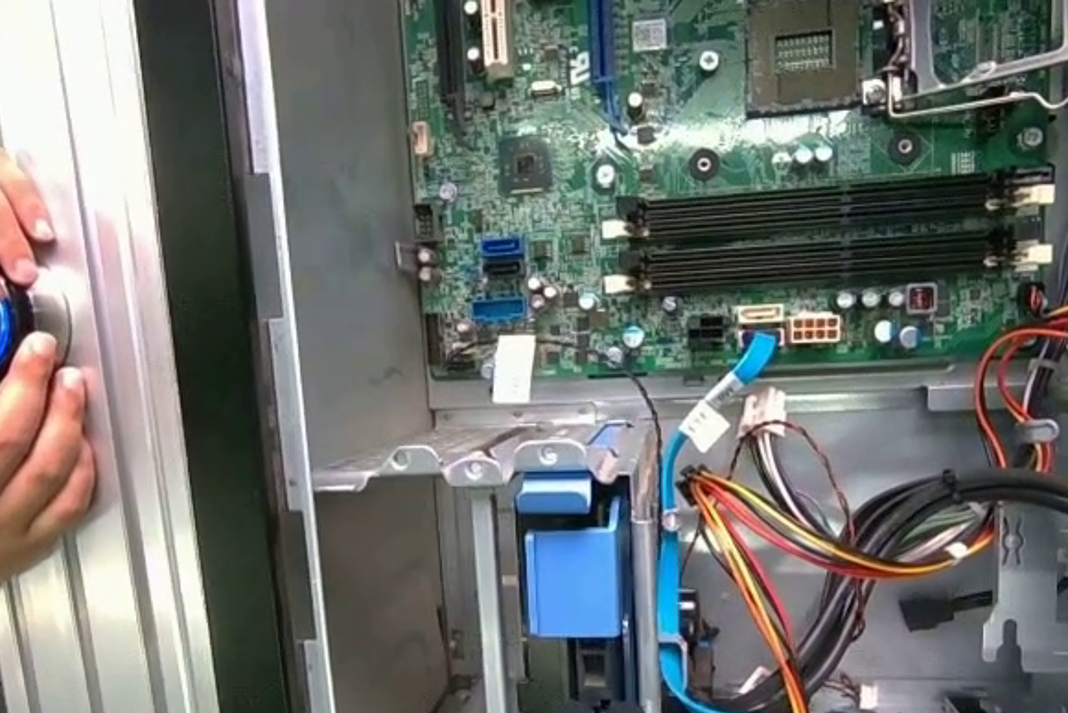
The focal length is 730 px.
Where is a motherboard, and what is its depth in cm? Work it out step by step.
Pixel: (656, 183)
Edge pixels: (415, 188), (1050, 188)
Span in the image = 1050 − 415 = 635 px
Real span ≈ 24.3 cm
Depth = focal length × real span ÷ span in the image = 730 × 24.3 ÷ 635 = 27.9 cm
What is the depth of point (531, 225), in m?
0.305
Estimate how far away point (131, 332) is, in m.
0.362
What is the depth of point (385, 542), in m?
0.276
